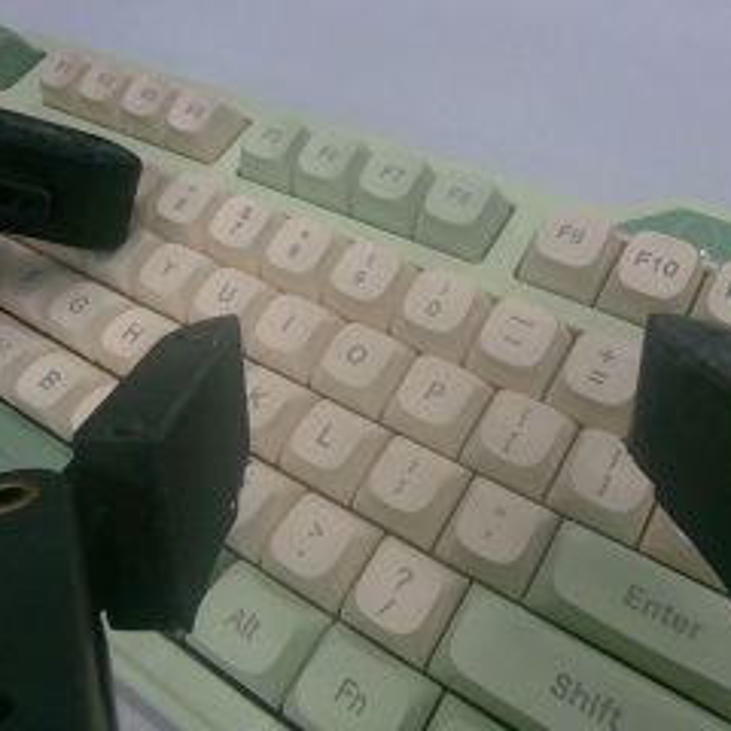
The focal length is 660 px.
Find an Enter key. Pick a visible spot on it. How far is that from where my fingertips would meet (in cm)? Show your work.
Where the fingertips would meet: at (447, 403), depth ≈ 11.2 cm
Enter key: at (632, 604), depth ≈ 11.1 cm
Ahead = object depth - fingertip depth = 11.1 - 11.2 = -0.1 cm
Right of the fingertips ≈ 3.1 cm
Down from the fingertips ≈ 3.4 cm
Total distance = √(ahead² + right² + down²) = √((-0.1)² + 3.1² + 3.4²) = 4.6 cm
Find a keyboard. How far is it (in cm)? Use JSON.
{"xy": [464, 586], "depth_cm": 11.7}
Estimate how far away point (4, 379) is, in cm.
15.3
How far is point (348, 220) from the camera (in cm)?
16.8
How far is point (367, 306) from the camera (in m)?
0.148
